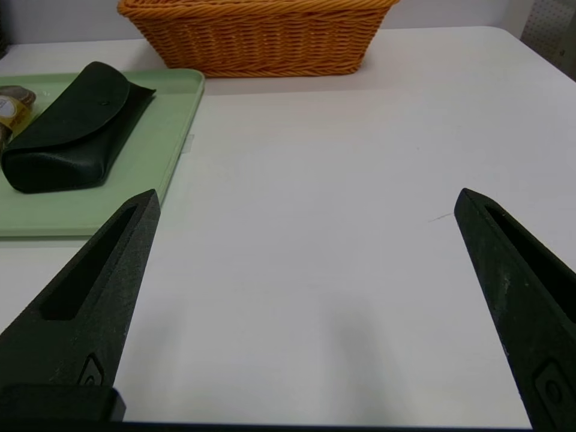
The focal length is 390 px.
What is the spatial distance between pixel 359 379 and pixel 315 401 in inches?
0.92

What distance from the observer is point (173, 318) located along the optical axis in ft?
0.687

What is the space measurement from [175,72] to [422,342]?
38.2cm

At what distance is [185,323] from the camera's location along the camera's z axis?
0.681 ft

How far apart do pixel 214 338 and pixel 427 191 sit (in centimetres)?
18.2

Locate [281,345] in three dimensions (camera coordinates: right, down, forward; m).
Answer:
(-0.003, 0.066, 0.197)

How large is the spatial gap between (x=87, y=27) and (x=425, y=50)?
1.569 ft

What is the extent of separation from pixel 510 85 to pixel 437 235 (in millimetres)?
259

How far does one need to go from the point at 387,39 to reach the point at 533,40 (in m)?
0.527

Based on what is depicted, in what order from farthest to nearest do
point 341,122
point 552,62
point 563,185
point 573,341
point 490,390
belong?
point 552,62, point 341,122, point 563,185, point 490,390, point 573,341

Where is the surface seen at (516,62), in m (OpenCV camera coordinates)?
(0.265, -0.179, 0.460)

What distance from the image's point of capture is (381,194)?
284mm

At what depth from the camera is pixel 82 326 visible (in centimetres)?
6.9

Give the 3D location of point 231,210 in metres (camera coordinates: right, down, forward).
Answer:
(-0.040, -0.004, 0.274)

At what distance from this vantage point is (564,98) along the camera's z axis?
1.277ft

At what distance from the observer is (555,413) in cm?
7.4

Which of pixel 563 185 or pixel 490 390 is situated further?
pixel 563 185

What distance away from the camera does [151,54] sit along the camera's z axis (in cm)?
52.0

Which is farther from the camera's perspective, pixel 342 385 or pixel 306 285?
pixel 306 285

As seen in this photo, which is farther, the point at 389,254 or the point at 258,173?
the point at 258,173

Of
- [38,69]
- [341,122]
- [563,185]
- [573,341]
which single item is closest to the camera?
[573,341]

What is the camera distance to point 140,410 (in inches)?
6.86

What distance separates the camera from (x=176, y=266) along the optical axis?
0.778 ft
